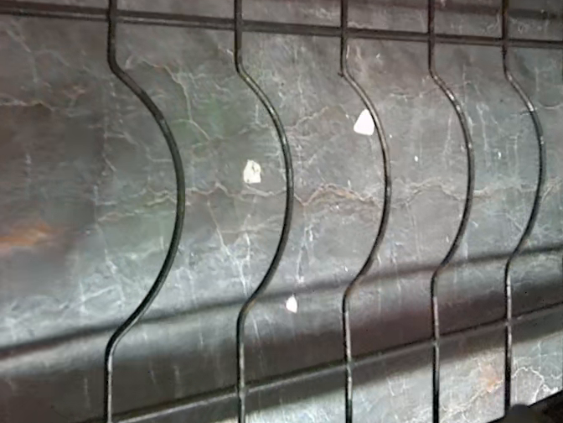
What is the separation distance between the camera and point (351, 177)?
0.199m

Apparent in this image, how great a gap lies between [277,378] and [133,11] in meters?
0.116

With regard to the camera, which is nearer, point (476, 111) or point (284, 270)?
point (284, 270)

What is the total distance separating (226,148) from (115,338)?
0.197ft

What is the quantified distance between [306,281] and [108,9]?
4.05 inches

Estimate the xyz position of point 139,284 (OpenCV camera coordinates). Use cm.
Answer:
(-4.1, 1.8, 16.2)

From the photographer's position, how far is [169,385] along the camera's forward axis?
0.172 metres

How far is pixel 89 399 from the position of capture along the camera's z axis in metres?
0.159

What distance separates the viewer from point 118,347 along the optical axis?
0.529ft

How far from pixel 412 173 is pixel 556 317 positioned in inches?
4.20

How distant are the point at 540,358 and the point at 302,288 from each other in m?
0.131

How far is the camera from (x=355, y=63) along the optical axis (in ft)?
0.638

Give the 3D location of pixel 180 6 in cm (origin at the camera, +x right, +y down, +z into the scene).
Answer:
(-3.0, -5.6, 15.7)

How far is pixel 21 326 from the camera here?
146 mm

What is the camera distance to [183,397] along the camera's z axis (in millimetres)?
175

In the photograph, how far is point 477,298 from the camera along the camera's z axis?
0.796ft

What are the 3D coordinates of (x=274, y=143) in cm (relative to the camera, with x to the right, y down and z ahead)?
(-0.3, -2.1, 18.1)

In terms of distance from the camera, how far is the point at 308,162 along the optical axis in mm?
189

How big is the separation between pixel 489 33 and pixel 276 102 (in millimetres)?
105
